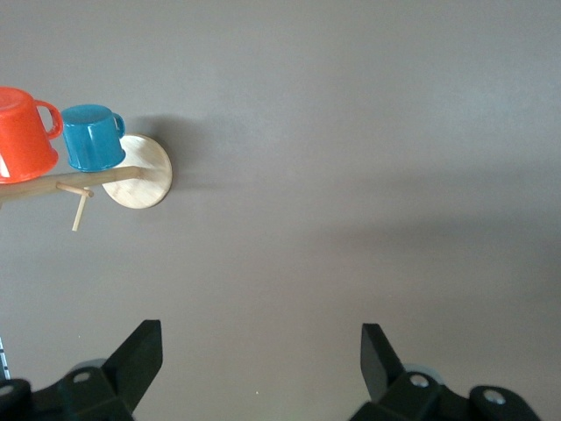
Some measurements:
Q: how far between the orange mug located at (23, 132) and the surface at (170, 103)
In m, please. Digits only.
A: 0.283
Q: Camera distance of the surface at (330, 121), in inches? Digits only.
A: 22.1
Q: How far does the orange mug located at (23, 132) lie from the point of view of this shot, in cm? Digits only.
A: 32.3
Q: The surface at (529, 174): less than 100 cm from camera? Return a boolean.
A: true
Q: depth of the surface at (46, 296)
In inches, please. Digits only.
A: 26.5
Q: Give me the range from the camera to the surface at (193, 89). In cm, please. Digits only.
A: 56.9
